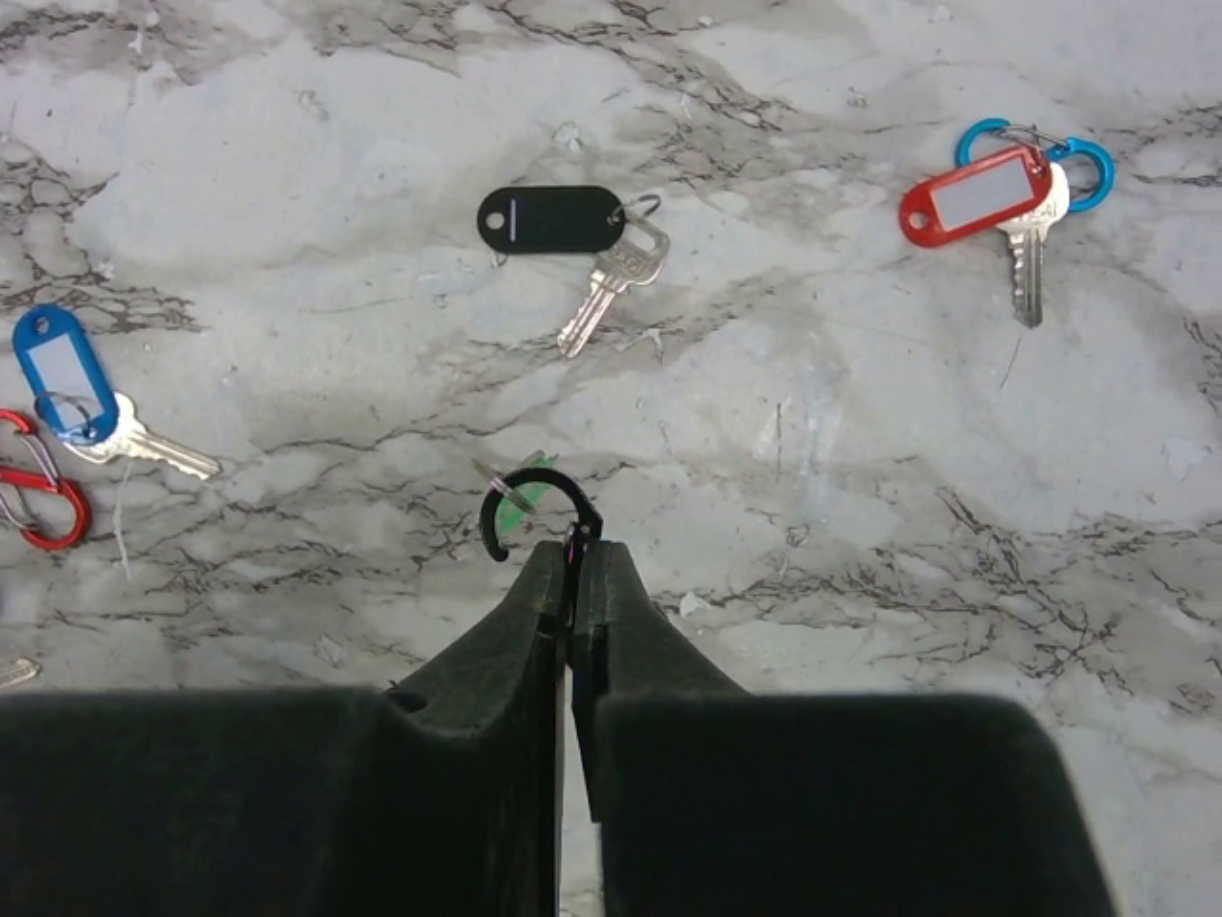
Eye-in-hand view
How long is it, the blue-tagged key at 73,400? Round it. -> 0.05 meters
Do you know how wide the blue-tagged key at 73,400 is? Round it. -> 0.02 meters
Quick question, how long is the black-tagged key at 545,218? Round it. -> 0.05 meters
